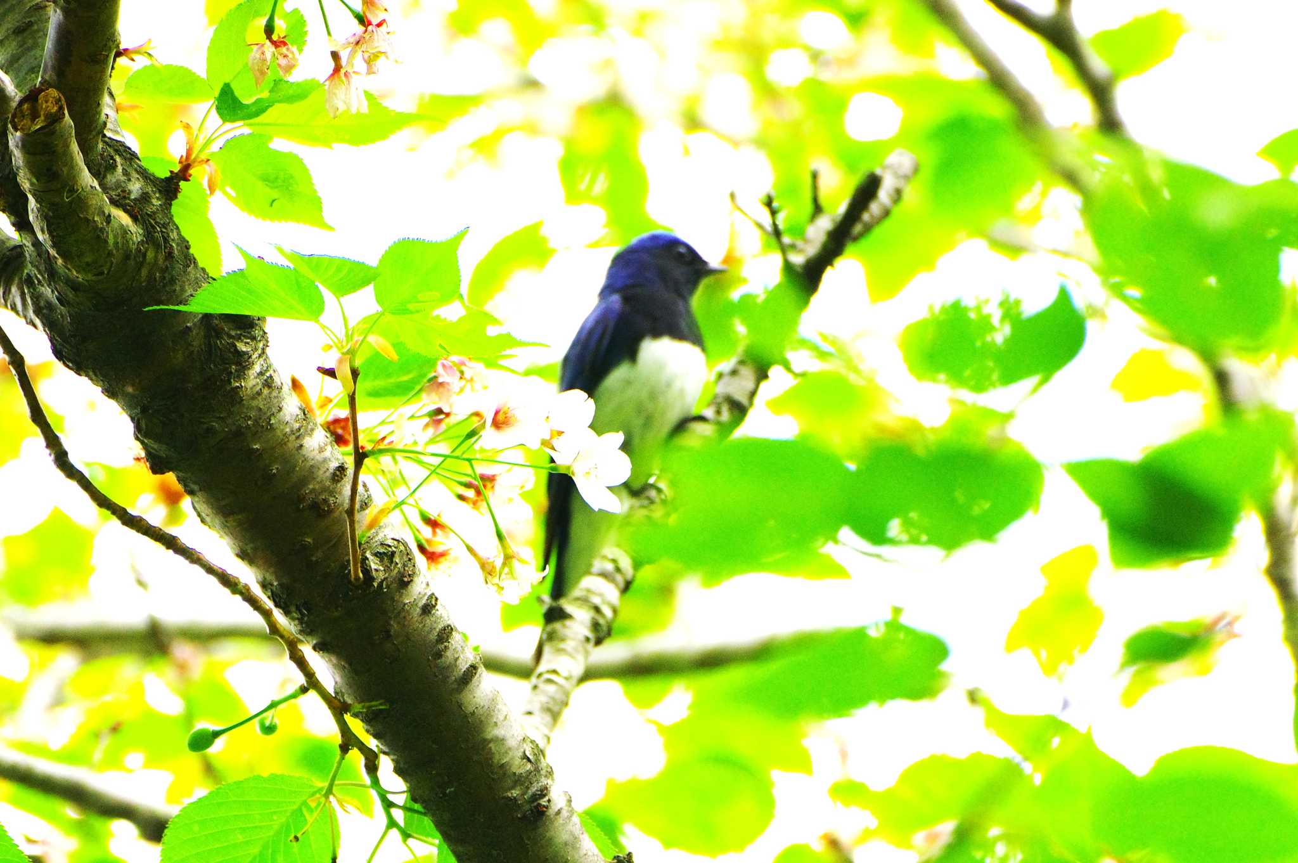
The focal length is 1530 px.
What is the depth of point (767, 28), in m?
0.626
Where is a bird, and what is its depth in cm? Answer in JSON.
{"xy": [629, 382], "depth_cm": 57.7}
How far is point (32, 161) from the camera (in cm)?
25.8
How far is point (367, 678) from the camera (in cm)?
28.6
